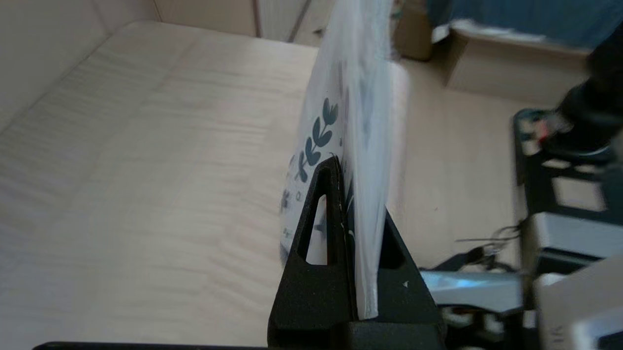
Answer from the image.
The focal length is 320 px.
(1) How far do you reckon the surface at (245, 331) is from the surface at (71, 36)? In cm, please. Roughly is fine.
Solution: 35
(2) Which is farther away in this picture, the surface at (71, 36) or the surface at (119, 213)?
Solution: surface at (71, 36)
(3) Okay, the surface at (245, 331) versus the surface at (174, 176): which one's closer to the camera?
Solution: surface at (245, 331)
(4) Which sits further from the lens, the surface at (97, 283) or the surface at (601, 22)?
Solution: surface at (601, 22)
